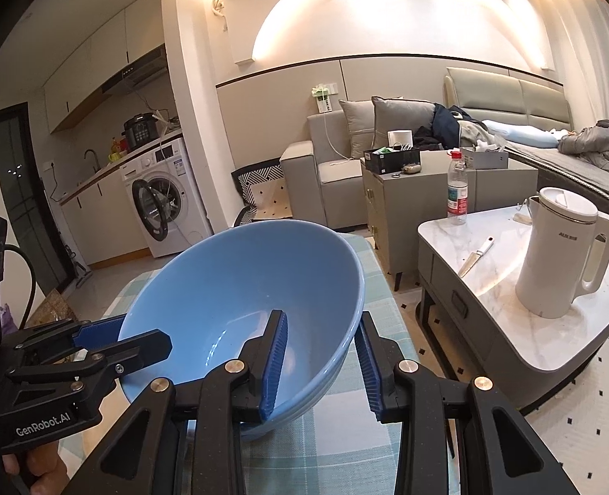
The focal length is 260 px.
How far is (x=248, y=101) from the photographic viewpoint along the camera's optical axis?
1815 millimetres

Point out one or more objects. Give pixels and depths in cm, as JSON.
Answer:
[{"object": "marble side table", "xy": [494, 284], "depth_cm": 43.6}]

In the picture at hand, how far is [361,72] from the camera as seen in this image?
1.661 meters

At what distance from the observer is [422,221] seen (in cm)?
81.3

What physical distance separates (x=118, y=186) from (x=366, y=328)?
227.3 centimetres

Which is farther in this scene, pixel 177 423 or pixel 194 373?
pixel 194 373

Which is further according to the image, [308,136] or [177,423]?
[308,136]

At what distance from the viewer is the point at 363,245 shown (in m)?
0.531

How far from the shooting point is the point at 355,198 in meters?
1.407

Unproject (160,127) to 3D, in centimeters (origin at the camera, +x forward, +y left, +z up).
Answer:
(162.2, 115.4, 95.5)

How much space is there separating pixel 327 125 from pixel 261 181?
0.744m

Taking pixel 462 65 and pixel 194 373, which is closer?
pixel 194 373

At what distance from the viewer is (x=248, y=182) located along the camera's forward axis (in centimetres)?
213.5

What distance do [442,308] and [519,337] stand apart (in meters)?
0.313

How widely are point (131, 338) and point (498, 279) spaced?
0.628 meters

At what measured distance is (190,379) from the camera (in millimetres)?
154

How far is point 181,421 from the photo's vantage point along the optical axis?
6.3 cm

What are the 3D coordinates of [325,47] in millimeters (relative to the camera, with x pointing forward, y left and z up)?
(1588, -142, 1623)
